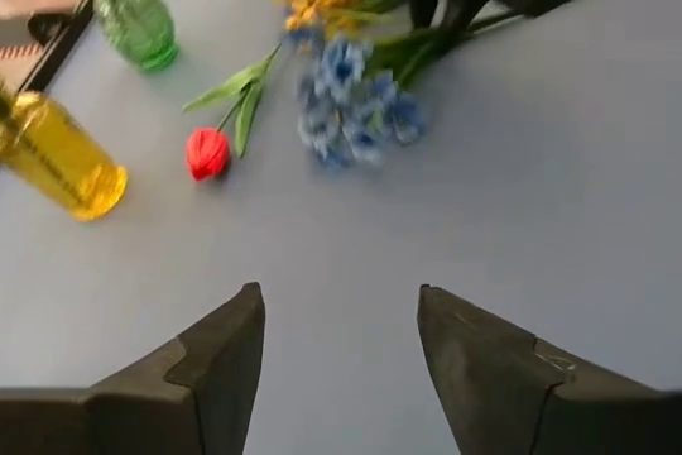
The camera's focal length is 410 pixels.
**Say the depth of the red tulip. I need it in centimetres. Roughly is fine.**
33 cm

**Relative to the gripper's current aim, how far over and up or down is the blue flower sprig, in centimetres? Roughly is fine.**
3 cm to the right and 3 cm up

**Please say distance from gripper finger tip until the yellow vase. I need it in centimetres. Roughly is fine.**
30 cm

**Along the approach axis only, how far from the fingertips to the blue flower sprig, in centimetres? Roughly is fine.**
22 cm

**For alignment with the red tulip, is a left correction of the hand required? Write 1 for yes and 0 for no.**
1

